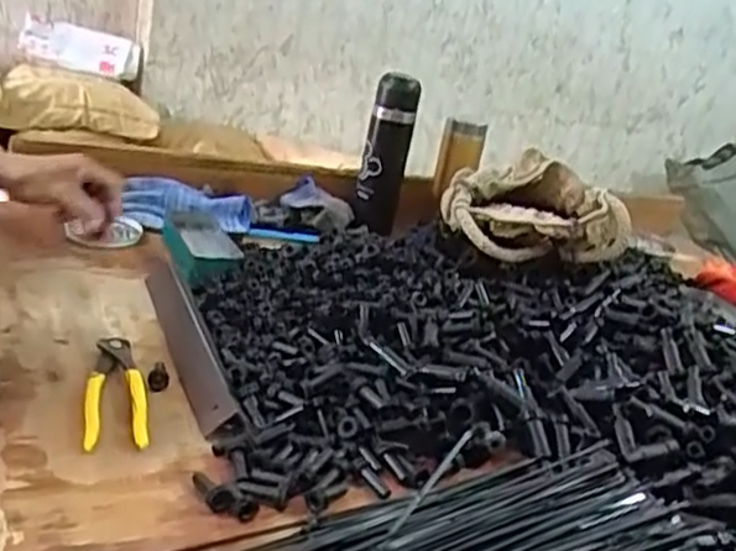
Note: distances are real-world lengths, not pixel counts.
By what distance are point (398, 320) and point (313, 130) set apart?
205.0 cm

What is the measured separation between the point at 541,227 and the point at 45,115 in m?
1.662

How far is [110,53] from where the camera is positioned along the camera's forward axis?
2477 mm

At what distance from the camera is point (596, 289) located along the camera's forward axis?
977 millimetres

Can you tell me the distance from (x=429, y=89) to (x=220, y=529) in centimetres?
246.7

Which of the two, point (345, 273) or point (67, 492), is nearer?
point (67, 492)

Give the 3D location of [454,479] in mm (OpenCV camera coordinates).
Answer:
(72, 171, 689)

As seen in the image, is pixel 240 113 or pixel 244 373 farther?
pixel 240 113

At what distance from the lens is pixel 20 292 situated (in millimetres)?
839

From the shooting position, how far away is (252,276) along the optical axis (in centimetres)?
91.9

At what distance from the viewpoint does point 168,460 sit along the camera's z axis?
25.50 inches

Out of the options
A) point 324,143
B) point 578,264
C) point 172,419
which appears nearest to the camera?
point 172,419

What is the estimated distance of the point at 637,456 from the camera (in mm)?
684

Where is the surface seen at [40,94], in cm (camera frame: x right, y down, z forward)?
(-87.2, -48.2, 221.9)

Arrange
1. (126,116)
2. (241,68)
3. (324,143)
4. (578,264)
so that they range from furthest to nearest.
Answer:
(324,143) → (241,68) → (126,116) → (578,264)

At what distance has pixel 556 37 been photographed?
2.767 m

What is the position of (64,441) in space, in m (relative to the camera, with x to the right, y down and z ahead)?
(-0.232, 0.127, 0.639)

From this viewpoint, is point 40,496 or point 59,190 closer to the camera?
point 40,496

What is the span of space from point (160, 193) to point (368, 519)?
2.024ft

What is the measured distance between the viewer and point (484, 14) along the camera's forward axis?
2.715m

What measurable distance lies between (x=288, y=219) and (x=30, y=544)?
0.688 metres

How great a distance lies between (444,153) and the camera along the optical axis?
1.215m

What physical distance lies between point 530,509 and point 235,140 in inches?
93.16
